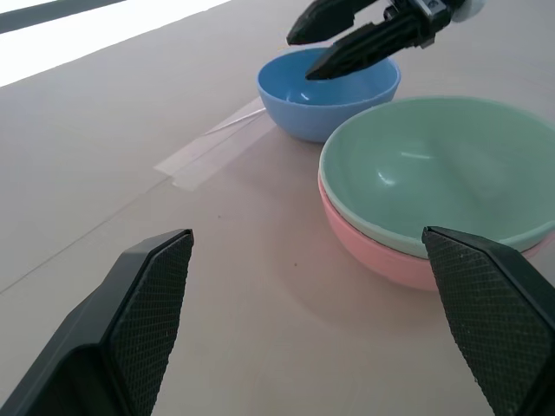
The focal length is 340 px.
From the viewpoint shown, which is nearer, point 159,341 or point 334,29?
point 159,341

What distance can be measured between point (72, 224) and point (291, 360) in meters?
0.217

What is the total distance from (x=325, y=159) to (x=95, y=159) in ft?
0.835

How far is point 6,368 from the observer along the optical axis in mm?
203

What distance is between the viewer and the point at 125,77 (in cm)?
49.2

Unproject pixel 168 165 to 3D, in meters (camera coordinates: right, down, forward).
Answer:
(-0.105, -0.043, 0.330)

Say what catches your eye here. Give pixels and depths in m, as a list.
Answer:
- blue bowl (333, 109): 0.283 m
- pink bowl (382, 259): 0.182 m

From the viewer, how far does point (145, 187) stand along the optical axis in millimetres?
310

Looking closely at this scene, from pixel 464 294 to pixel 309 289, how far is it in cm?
14.3

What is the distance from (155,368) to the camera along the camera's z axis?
0.072 meters

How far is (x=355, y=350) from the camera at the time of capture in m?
0.188

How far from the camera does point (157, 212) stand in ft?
0.934

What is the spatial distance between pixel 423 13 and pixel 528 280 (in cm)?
22.0

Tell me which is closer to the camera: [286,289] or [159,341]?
[159,341]

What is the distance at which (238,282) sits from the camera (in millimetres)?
228

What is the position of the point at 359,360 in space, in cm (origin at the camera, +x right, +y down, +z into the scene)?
(4.4, 8.2, 18.4)

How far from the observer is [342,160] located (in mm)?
238

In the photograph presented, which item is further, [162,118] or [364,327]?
[162,118]
